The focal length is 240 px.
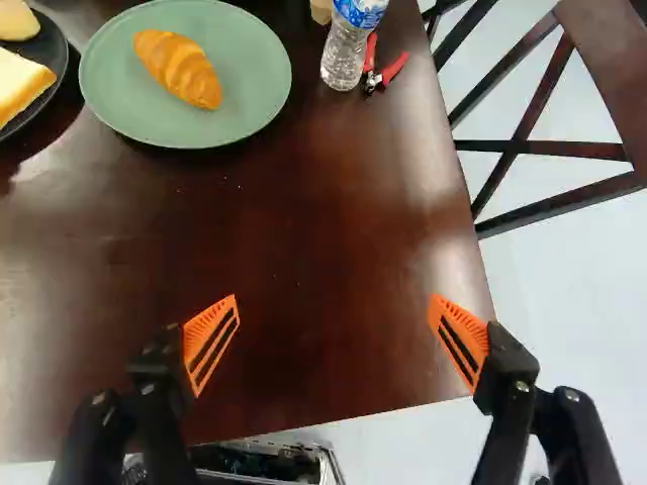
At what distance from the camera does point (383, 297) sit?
0.291 m

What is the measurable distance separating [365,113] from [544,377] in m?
1.411

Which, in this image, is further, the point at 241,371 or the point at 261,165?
the point at 261,165

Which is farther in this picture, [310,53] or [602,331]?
[602,331]

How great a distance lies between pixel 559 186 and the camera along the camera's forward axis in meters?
1.428

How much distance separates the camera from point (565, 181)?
1.449 metres

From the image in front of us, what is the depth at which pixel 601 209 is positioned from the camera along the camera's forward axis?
4.766ft

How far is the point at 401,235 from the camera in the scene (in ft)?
1.042

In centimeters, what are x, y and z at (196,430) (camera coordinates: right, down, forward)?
(-12.9, 16.8, 22.3)

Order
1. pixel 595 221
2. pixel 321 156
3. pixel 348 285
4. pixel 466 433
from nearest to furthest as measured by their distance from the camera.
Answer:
pixel 348 285, pixel 321 156, pixel 466 433, pixel 595 221

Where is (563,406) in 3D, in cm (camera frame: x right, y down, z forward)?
(9.4, 6.3, 9.5)

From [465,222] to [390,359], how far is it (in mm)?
215

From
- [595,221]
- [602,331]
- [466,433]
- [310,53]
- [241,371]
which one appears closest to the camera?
[241,371]

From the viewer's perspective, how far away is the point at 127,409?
9.9 centimetres

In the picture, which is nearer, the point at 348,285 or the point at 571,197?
the point at 348,285

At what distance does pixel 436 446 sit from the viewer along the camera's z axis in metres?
0.927

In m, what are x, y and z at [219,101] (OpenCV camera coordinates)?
(-0.142, -0.189, 0.298)

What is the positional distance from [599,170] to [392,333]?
221.0 cm

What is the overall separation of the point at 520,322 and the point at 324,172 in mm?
1281

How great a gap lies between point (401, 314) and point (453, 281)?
86 mm

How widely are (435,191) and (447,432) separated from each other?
1051 millimetres

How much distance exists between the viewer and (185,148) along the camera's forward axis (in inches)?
10.82

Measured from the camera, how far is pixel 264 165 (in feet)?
1.011
